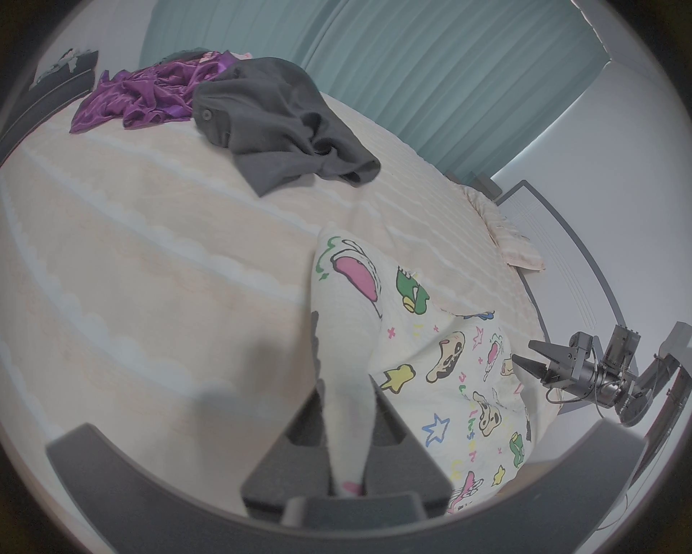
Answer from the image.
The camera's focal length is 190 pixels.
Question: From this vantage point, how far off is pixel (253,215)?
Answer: approx. 14.9 cm

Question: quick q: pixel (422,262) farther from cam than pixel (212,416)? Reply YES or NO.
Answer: YES

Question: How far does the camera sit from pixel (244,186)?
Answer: approx. 16.1 cm

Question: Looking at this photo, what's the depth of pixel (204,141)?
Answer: approx. 16.0 cm

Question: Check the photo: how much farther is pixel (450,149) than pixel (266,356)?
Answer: approx. 109.5 cm

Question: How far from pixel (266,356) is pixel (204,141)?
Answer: approx. 25.2 cm

